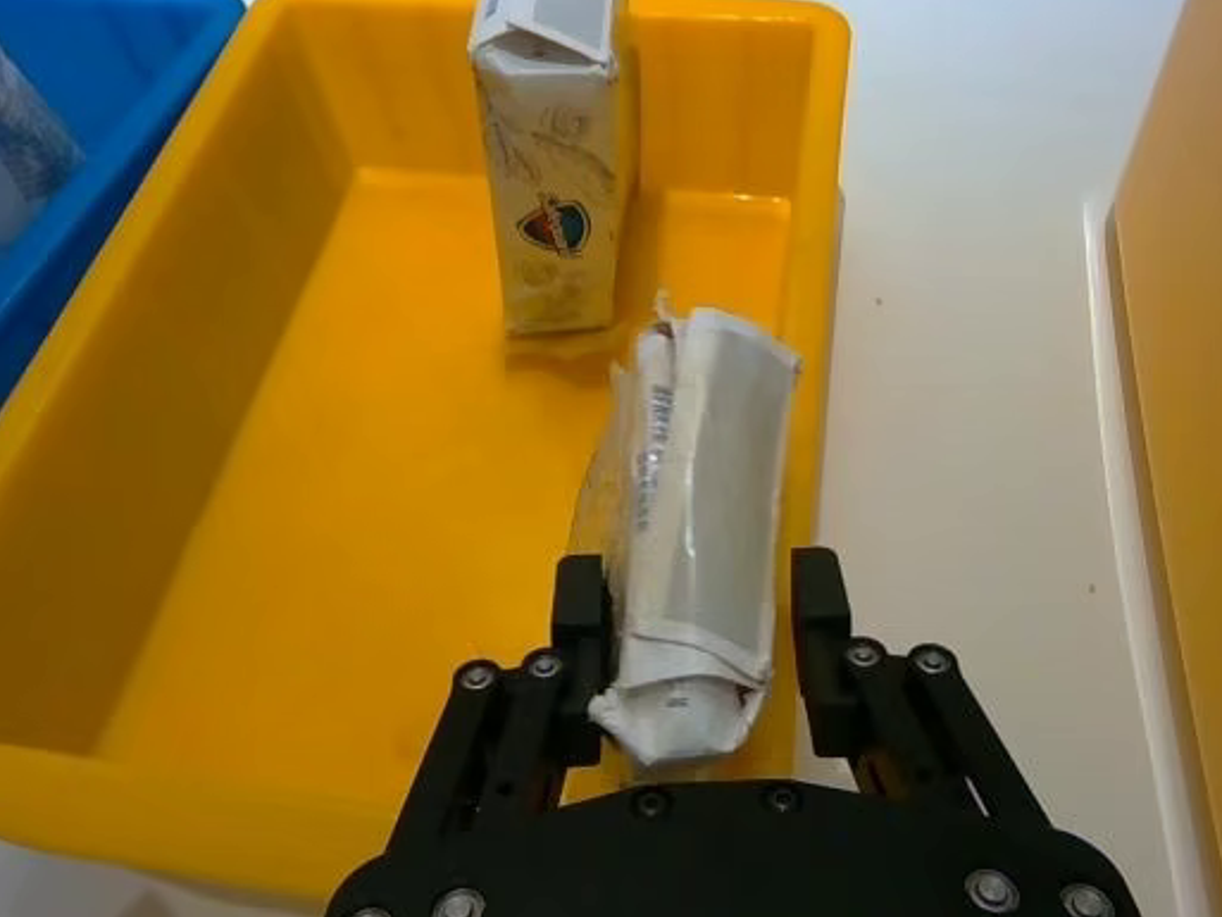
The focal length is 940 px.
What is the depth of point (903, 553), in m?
0.27
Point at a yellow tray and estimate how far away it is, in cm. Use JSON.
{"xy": [179, 525], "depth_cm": 25.4}
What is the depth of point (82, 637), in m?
0.22
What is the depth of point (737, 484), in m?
0.14
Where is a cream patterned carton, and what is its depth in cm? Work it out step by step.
Location: (696, 489)
Opposite edges: (669, 767), (711, 310)
Size in pixels = sqrt((711 - 669)^2 + (767 - 310)^2) = 459 px
Real size: about 7.0 cm
Distance = focal length * real size / size in pixels = 940 * 7.0 / 459 = 14.3 cm
